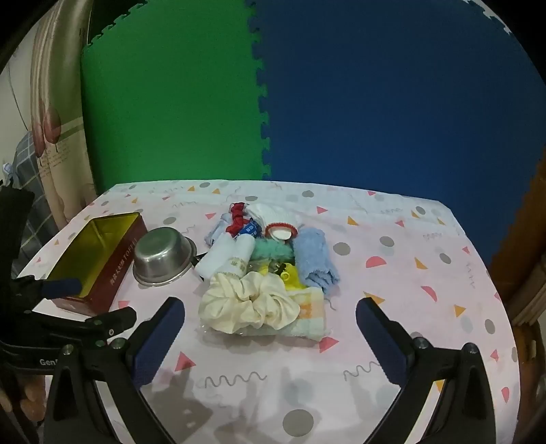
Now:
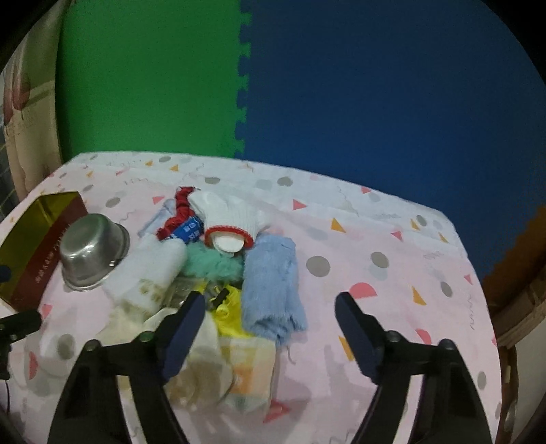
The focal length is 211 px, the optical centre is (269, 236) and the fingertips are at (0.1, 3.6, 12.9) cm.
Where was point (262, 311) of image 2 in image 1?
[312, 267]
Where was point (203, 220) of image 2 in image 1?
[260, 223]
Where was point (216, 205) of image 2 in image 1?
[267, 211]
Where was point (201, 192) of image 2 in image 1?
[253, 205]
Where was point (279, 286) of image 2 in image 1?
[319, 254]
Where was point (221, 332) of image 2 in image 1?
[286, 289]
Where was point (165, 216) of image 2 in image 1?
[224, 225]
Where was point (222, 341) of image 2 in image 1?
[288, 292]
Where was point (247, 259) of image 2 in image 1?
[294, 244]
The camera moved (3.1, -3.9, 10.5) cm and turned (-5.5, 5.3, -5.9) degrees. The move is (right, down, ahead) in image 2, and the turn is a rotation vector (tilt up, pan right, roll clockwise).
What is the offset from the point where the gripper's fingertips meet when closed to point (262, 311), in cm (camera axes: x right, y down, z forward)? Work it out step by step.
In image 1: (312, 267)
Lens distortion: small
Corrected for the turn = (312, 267) rotated by (5.5, -5.3, 5.9) degrees = (289, 249)
Disparity in y = 249 - 311 = -62 px
Pixels from centre = 249 - 236 = 13 px
Depth = (focal length · move down - pixels from centre · move ahead) / disparity = (211 · (-3.9) - 13 · 10.5) / (-62) = (-822.9 - 136.5) / (-62) = -959.4 / (-62) = 15.5 cm
Right of the camera ≈ -0.6 cm
Down from the camera ≈ 5.9 cm
From the fingertips = (right, down, depth) - fingertips = (-0.6, 5.9, 15.5) - (0.1, 3.6, 12.9) = (-0.7, 2.3, 2.6) cm
Is that point where the fingertips would close? no
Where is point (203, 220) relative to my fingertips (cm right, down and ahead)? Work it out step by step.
In image 1: (260, 223)
Lens distortion: small
Corrected for the turn = (260, 223) rotated by (5.5, -5.3, 5.9) degrees = (243, 200)
Disparity in x = 243 - 203 = 40 px
Pixels from centre = 243 - 269 = -26 px
Depth = (focal length · move right - pixels from centre · move ahead) / disparity = (211 · 3.1 - (-26) · 10.5) / 40 = (654.1 - (-273)) / 40 = 927.1 / 40 = 23.2 cm
Right of the camera ≈ -7.5 cm
Down from the camera ≈ -1.7 cm
From the fingertips = (right, down, depth) - fingertips = (-7.5, -1.7, 23.2) - (0.1, 3.6, 12.9) = (-7.6, -5.3, 10.3) cm
Is that point where the fingertips would close? no
